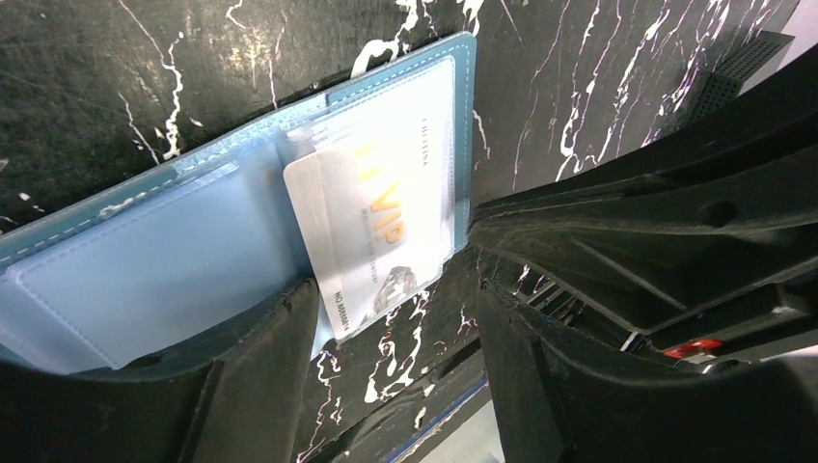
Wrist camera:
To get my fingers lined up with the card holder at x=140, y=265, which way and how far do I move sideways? left: 6.2 centimetres
